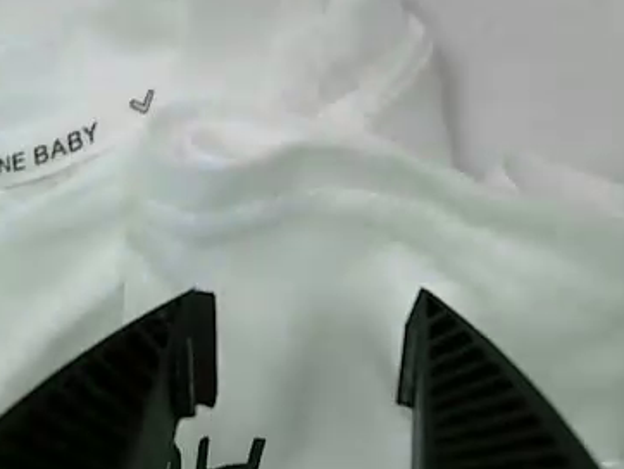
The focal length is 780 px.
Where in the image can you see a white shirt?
(390, 254)

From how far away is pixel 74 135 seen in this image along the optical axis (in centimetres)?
18.4

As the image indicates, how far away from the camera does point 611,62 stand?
17.8 cm

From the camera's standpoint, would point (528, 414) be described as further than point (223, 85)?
No

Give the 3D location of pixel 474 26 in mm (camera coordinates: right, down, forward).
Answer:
(36, -46, 175)

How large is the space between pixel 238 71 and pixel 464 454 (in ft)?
0.357

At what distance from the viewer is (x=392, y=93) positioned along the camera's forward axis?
17.2cm

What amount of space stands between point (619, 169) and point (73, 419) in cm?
14.0

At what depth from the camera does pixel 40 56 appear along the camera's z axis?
0.182 m

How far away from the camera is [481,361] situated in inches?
4.39

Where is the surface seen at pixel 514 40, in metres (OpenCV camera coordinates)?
(0.045, -0.043, 0.176)

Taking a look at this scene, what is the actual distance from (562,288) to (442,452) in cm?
8.2

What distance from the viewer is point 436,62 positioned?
177 millimetres

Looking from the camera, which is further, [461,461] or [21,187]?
[21,187]

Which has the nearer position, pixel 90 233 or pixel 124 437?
pixel 124 437

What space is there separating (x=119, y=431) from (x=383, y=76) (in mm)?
104

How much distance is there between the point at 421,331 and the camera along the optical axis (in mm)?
118

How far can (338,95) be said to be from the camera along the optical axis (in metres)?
0.172
